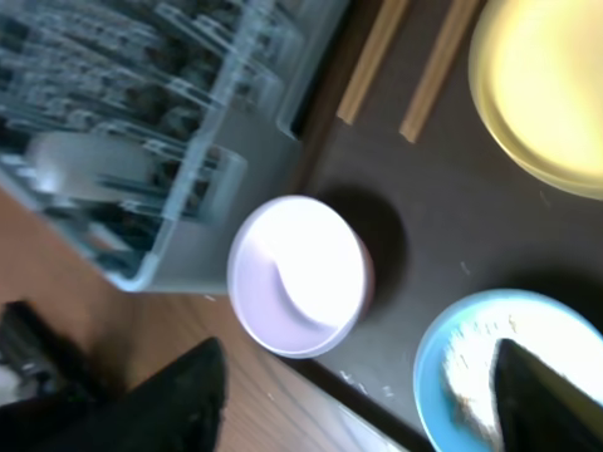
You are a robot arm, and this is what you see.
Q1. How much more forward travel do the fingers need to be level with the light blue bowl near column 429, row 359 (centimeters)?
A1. It's 14.0cm.

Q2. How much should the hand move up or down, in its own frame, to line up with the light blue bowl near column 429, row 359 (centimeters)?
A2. It's 12.5cm down in the gripper's frame.

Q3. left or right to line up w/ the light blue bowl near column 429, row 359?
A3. Going by the photo, right.

